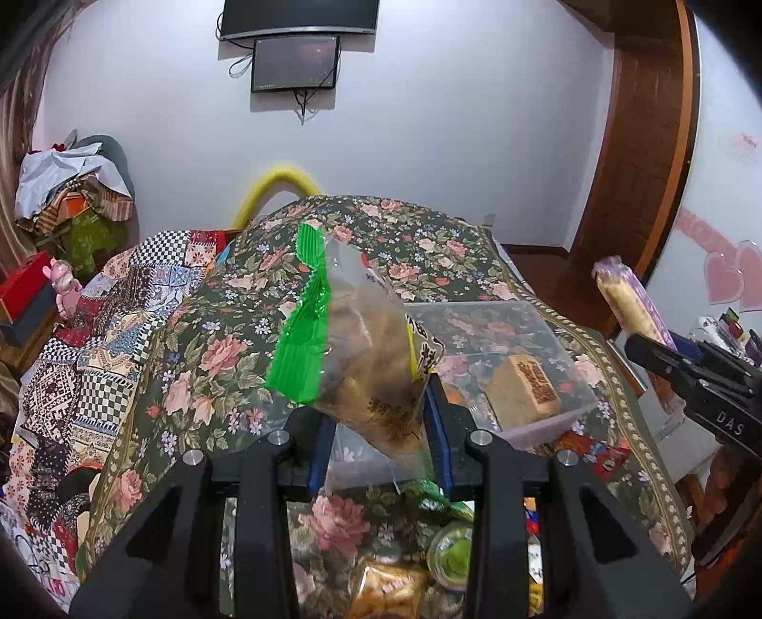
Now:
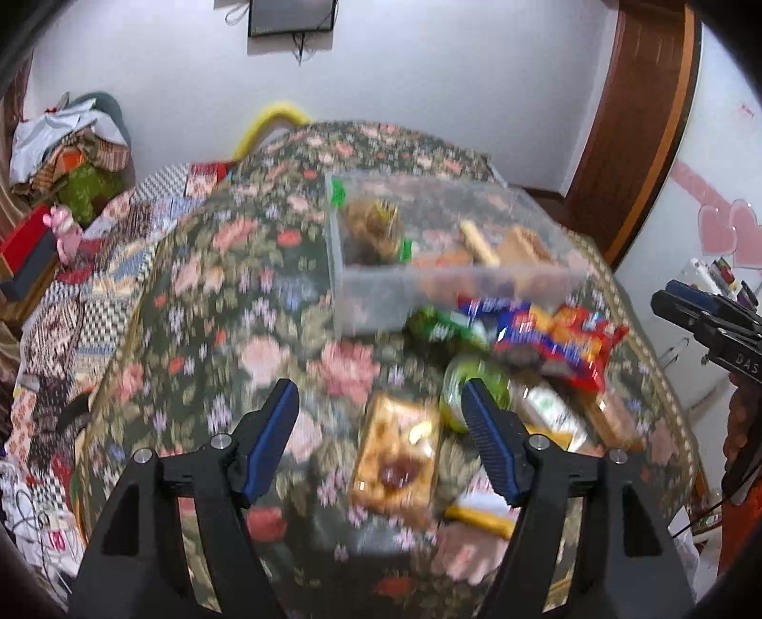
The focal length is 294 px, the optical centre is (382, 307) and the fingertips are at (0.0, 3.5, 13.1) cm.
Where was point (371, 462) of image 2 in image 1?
[358, 618]
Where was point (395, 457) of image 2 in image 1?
[380, 614]
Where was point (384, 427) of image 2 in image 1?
[371, 590]
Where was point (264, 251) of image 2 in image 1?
[252, 384]
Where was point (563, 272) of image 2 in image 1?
[565, 418]
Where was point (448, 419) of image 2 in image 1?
[432, 576]
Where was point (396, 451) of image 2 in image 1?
[381, 611]
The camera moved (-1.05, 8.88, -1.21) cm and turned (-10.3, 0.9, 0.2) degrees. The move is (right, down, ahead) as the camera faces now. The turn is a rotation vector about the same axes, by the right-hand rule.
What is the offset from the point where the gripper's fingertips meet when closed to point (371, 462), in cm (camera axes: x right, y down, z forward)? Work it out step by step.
Same point in image 1: (358, 618)
Lens distortion: too large to triangulate
Depth ~ 15.0 cm
Right of the camera ~ -0.6 cm
Down from the camera ~ 8.8 cm
From the fingertips = (right, down, depth) - fingertips = (-0.6, 8.8, 15.0) - (0.0, 3.5, 13.1) = (-0.6, 5.3, 1.9) cm
Between the fingers? no
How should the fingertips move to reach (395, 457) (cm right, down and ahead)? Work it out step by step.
Same point in image 1: (380, 614)
Lens distortion: too large to triangulate
Depth ~ 15.3 cm
Right of the camera ~ 0.7 cm
Down from the camera ~ 8.6 cm
From the fingertips = (right, down, depth) - fingertips = (0.7, 8.6, 15.3) - (0.0, 3.5, 13.1) = (0.7, 5.1, 2.2) cm
Between the fingers? no
